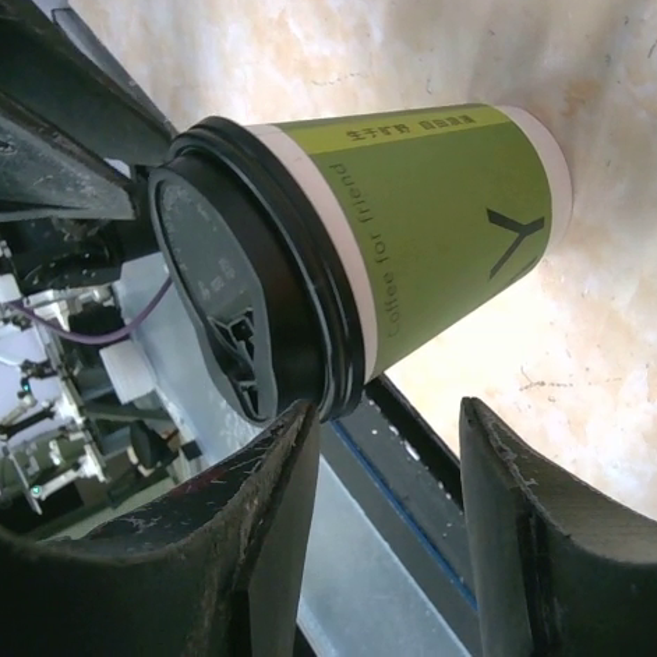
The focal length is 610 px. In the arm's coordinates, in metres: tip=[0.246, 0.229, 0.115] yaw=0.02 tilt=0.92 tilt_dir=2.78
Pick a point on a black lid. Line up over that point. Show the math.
Black lid: at (258, 276)
Going straight down, the gripper lands at: (627, 284)
Error right in the picture ≈ -0.024 m
Error up in the picture ≈ 0.032 m
Picture right, in the arm's axes = (cos(yaw), sin(yaw)) = (cos(0.02), sin(0.02)) = (1.000, 0.020)
Picture up, in the arm's axes = (-sin(yaw), cos(yaw)) = (-0.020, 1.000)
Move = error right × picture right + error up × picture up = -0.024 × (1.000, 0.020) + 0.032 × (-0.020, 1.000) = (-0.025, 0.032) m
Target = tip + move = (0.246, 0.229) + (-0.025, 0.032) = (0.221, 0.261) m
Distance to move = √((-0.025)² + 0.032²) = 0.041 m
Lined up already (within 0.02 m)? 0.041 ≥ 0.02, so no
